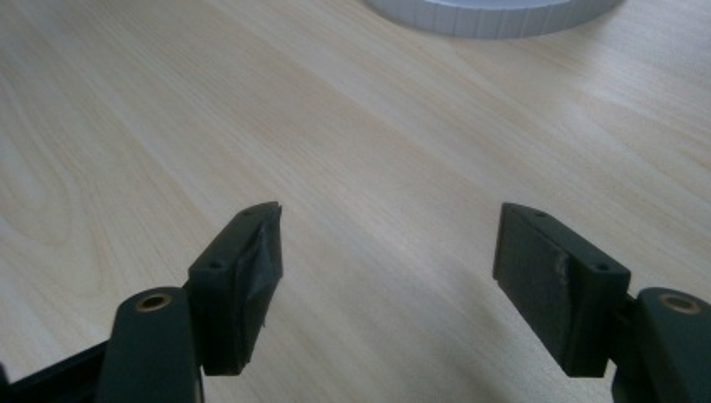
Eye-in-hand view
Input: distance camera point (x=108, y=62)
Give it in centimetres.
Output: 20.1
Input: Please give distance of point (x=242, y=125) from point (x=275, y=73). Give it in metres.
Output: 0.034
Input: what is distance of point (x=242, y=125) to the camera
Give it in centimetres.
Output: 17.1
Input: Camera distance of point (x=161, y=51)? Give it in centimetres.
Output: 20.0
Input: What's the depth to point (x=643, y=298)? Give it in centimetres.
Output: 6.5
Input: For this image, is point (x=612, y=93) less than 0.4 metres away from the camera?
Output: yes
